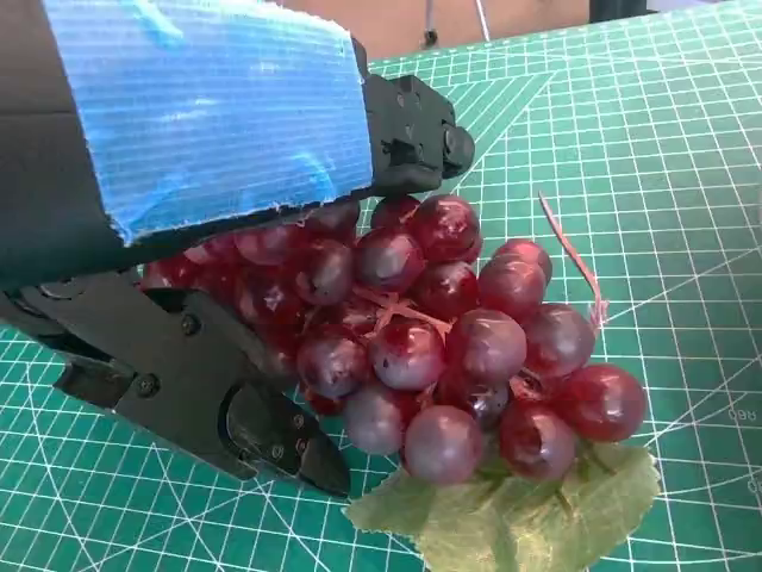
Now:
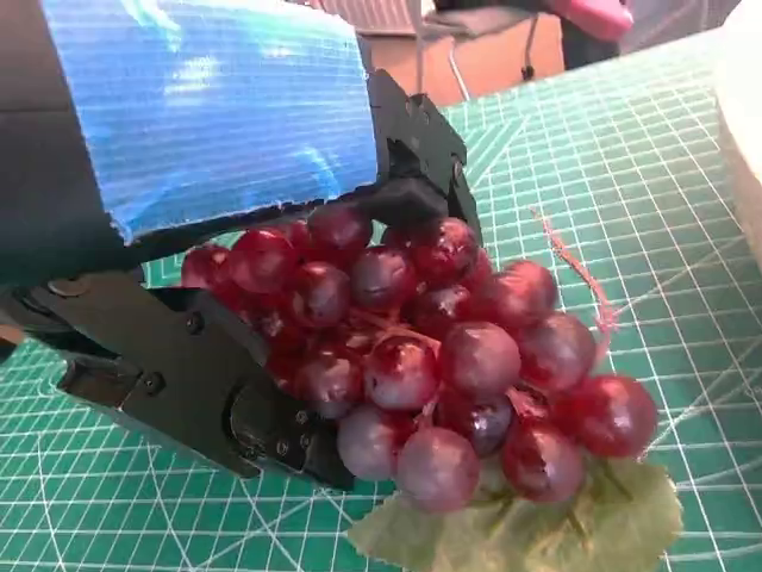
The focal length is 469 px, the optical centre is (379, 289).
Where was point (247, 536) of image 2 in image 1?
[241, 494]
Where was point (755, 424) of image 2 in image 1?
[733, 446]
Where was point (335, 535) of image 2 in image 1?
[327, 503]
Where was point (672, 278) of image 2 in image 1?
[678, 285]
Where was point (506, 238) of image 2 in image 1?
[517, 216]
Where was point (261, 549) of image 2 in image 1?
[255, 508]
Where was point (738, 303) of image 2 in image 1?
[739, 321]
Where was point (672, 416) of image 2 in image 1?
[657, 428]
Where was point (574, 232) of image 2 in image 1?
[587, 219]
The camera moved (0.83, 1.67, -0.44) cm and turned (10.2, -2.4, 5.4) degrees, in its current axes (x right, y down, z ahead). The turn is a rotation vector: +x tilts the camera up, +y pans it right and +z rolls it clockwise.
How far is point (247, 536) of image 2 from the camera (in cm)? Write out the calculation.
Same point in image 1: (241, 494)
Lens distortion: small
Corrected for the turn = (241, 494) rotated by (-10.2, 2.4, -5.4) degrees = (275, 613)
Parallax in y = 613 - 536 = 77 px
Pixels from centre = 613 - 289 = 324 px
Depth = (focal length * move down - pixels from centre * move ahead) / parallax = (469 * 1.67 - 324 * (-0.44)) / 77 = (783.23 - (-142.56)) / 77 = 925.79 / 77 = 12.0 cm
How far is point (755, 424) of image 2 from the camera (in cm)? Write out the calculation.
Same point in image 1: (733, 446)
Lens distortion: small
Corrected for the turn = (733, 446) rotated by (-10.2, 2.4, -5.4) degrees = (813, 513)
Parallax in y = 513 - 424 = 89 px
Pixels from centre = 513 - 289 = 224 px
Depth = (focal length * move down - pixels from centre * move ahead) / parallax = (469 * 1.67 - 224 * (-0.44)) / 89 = (783.23 - (-98.56)) / 89 = 881.79 / 89 = 9.9 cm
